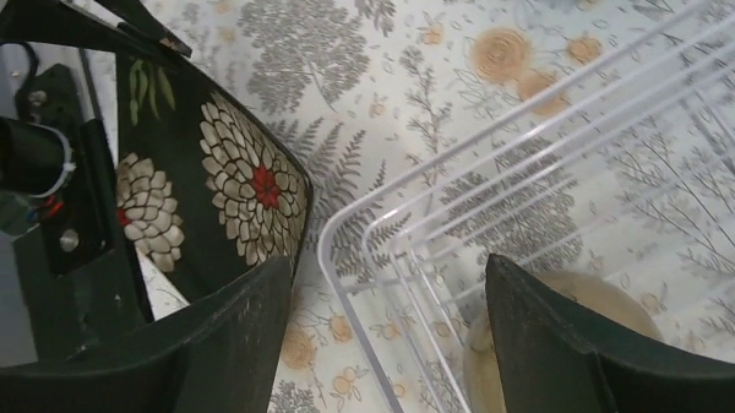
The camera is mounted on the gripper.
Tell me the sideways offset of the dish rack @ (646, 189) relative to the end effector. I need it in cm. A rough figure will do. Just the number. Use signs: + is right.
16
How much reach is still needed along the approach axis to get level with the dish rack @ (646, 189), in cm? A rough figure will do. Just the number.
12
